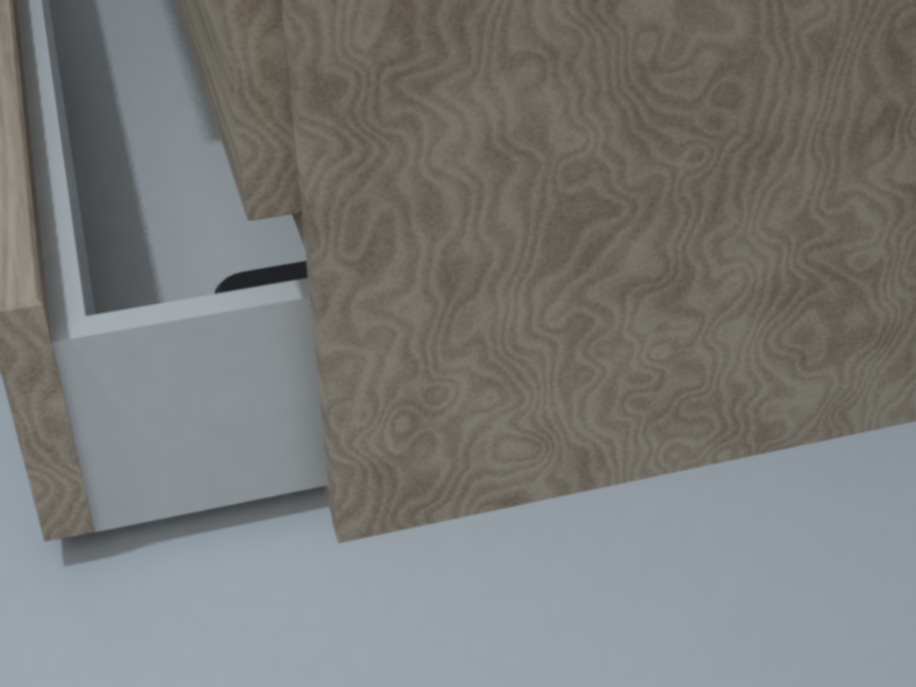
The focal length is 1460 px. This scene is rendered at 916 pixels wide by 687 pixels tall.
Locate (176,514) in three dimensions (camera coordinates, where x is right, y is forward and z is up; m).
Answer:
(-0.070, 0.364, -0.043)

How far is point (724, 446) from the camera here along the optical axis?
38.5 cm

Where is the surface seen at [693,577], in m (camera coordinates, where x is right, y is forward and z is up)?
(0.057, 0.354, -0.057)

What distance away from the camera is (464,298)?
334 millimetres

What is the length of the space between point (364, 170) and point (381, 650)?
111 millimetres

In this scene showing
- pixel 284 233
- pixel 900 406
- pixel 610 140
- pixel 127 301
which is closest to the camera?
pixel 610 140

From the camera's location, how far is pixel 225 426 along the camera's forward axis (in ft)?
1.159

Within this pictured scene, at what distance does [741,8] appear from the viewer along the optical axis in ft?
1.021

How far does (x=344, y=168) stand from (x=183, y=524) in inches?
4.57

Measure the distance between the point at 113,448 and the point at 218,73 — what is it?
0.303ft

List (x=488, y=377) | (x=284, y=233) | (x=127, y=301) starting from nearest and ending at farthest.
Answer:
1. (x=488, y=377)
2. (x=127, y=301)
3. (x=284, y=233)

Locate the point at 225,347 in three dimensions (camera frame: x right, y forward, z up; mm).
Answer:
(-54, 340, -1)

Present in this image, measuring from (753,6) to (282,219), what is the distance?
0.668 feet

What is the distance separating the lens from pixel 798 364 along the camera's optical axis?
0.376m

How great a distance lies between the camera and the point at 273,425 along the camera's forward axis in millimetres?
357

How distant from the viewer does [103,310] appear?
43.4cm

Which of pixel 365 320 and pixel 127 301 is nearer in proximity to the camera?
pixel 365 320

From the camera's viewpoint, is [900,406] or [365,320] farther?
[900,406]

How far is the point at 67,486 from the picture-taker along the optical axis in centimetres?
34.8

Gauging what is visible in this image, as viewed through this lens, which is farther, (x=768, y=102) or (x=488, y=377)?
(x=488, y=377)

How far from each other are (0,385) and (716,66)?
227 millimetres

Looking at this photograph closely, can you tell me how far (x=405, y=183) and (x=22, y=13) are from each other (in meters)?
0.222

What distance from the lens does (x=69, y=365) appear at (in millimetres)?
331
